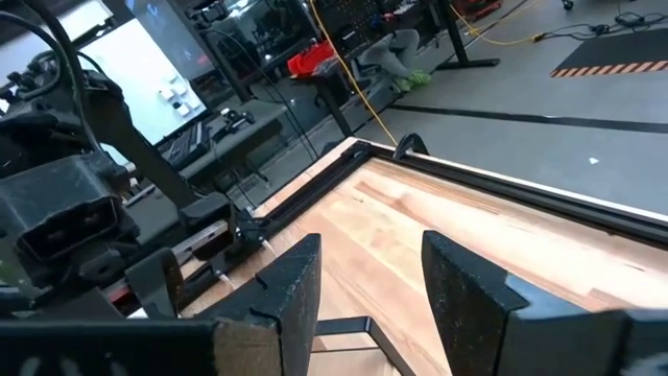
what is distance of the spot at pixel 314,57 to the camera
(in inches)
109.1 in.

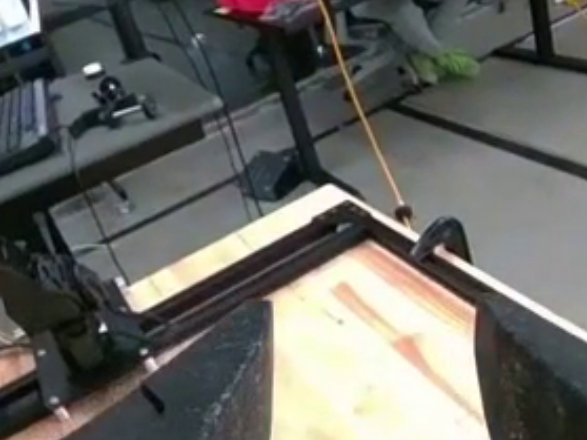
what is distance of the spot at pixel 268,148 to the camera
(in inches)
142.5 in.

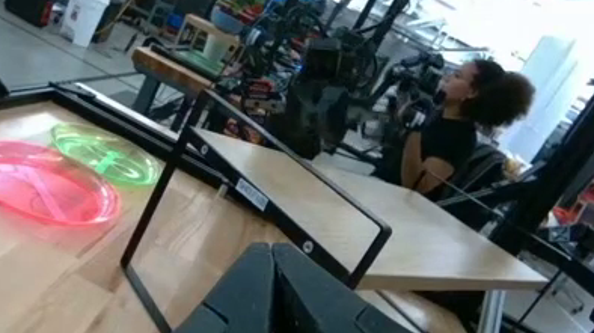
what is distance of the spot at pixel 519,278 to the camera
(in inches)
20.3 in.

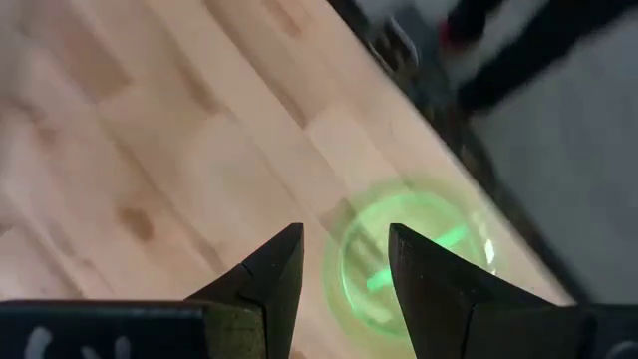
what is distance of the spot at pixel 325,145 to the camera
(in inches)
11.7 in.

